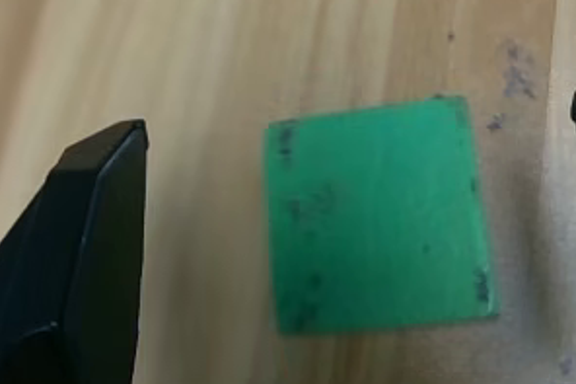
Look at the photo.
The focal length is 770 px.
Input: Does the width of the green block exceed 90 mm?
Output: nope
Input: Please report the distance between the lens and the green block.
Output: About 138 mm from the camera.
